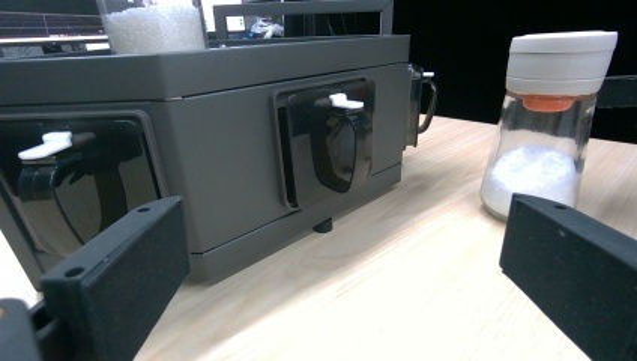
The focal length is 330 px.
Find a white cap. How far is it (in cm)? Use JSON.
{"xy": [558, 60], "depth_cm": 19.2}
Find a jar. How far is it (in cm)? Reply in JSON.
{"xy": [150, 26], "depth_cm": 18.1}
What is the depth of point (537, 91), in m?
0.205
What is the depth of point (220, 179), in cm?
18.0
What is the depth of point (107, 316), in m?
0.060
